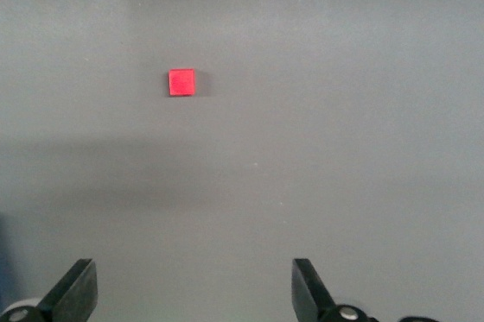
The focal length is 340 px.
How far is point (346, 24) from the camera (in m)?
0.500
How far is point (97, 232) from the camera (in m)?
0.607
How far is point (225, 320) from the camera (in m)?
0.667
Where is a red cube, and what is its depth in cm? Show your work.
Location: (181, 78)
Opposite edges: (181, 69), (181, 95)
Size in the image = 95 - 69 = 26 px
Physical size ≈ 3.8 cm
Depth = focal length × physical size / size in the image = 340 × 3.8 / 26 = 49.7 cm
